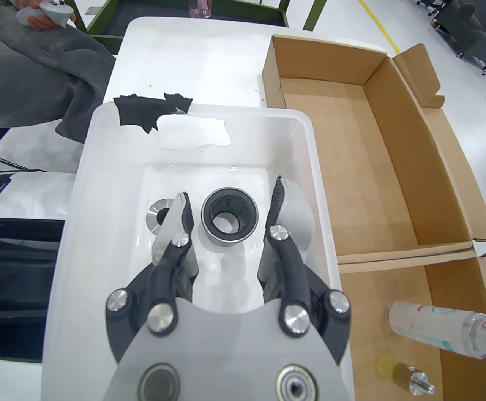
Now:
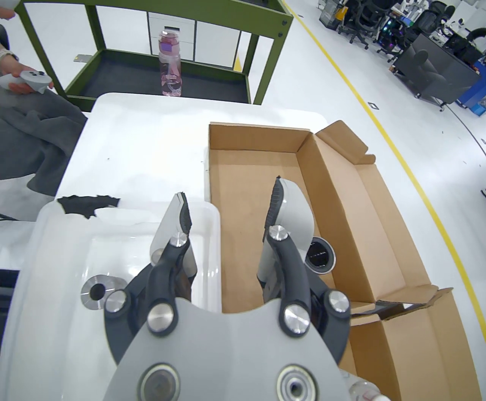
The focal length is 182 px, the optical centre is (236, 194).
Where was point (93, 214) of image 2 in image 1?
[155, 126]
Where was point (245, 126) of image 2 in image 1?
[313, 42]
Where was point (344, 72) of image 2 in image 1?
[382, 22]
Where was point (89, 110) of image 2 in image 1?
[116, 51]
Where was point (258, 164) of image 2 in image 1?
[320, 95]
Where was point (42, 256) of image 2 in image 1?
[98, 172]
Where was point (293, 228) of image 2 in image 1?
moved
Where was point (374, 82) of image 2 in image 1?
[414, 36]
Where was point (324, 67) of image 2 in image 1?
[358, 15]
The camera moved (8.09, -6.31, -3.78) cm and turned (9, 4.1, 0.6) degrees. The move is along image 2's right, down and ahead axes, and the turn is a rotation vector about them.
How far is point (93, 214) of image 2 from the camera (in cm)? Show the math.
Same point in image 1: (155, 126)
Lens distortion: small
Corrected for the turn = (155, 126) rotated by (-9, -4.1, -0.6) degrees = (142, 156)
Disparity in y = 156 - 214 = -58 px
Pixels from centre = 156 - 194 = -38 px
Depth = (focal length * move down - pixels from centre * move ahead) / disparity = (182 * (-6.31) - (-38) * (-3.78)) / (-58) = (-1148.42 - 143.64) / (-58) = -1292.06 / (-58) = 22.3 cm
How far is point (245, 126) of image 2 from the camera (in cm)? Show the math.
Same point in image 1: (313, 42)
Lens distortion: too large to triangulate
Depth by eye ~ 34.6 cm
